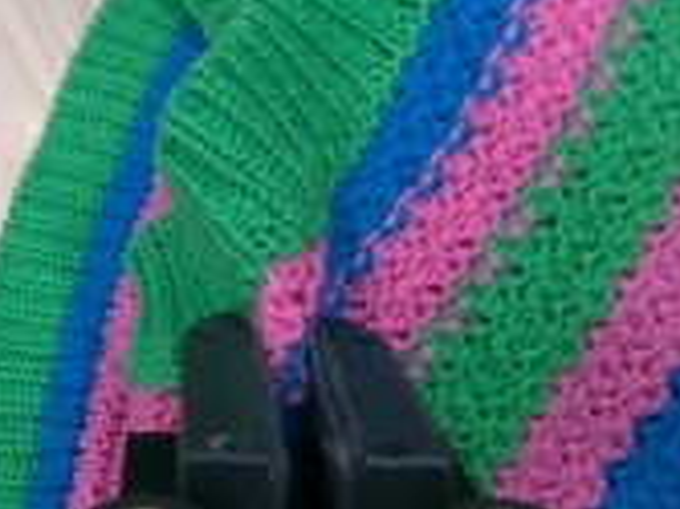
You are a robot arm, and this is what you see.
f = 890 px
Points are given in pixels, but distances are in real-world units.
Going straight from the spot at (107, 266) to the spot at (54, 136) covers 3.2 cm.
The spot at (608, 107) is at a depth of 11.1 cm.
The spot at (91, 454) is at a depth of 12.2 cm.
As the crow flies, the spot at (482, 380) to the spot at (608, 107) is 3.5 cm.
The real-world distance between the spot at (91, 454) and the spot at (531, 470) is approximately 6.0 cm.
In this image, the depth of the spot at (54, 136) is roughly 16.1 cm.
